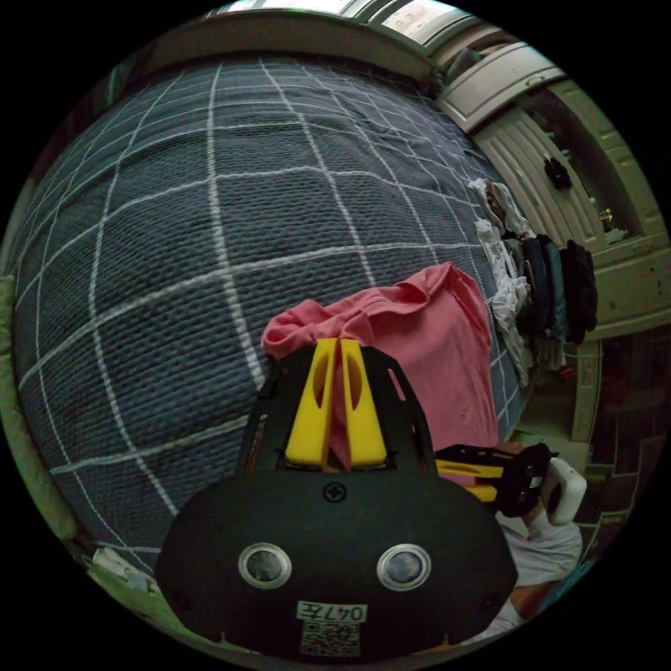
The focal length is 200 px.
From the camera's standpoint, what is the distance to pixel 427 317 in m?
0.273

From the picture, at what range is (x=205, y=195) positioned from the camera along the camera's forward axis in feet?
0.532

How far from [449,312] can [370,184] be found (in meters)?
0.254

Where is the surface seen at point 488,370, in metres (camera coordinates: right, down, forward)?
(0.295, 0.060, 0.322)

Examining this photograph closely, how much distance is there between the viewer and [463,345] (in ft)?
0.979

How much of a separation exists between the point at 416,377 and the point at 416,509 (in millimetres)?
225

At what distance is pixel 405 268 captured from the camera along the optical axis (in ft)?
0.913

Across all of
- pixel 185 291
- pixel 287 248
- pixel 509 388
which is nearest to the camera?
pixel 185 291

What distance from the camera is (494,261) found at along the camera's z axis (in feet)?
1.404

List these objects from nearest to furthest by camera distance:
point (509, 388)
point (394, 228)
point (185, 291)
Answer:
point (185, 291) < point (394, 228) < point (509, 388)

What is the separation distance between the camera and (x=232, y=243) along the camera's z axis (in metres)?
0.173

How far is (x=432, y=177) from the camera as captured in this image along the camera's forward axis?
376 millimetres

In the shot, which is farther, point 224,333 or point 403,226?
point 403,226

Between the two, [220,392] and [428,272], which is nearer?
[220,392]

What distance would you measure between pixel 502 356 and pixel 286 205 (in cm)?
57.6

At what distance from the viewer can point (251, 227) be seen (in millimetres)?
184

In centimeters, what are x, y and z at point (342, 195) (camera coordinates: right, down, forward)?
(0.5, -21.3, 24.4)

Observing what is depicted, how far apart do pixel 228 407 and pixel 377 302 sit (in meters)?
0.193

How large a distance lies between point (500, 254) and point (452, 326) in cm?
40.7

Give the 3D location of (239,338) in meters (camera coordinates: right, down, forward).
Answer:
(-0.095, -0.001, 0.171)

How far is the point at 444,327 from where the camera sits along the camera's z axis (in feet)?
0.922

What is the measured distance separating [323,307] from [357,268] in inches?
3.05

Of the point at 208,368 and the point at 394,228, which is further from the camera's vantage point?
the point at 394,228
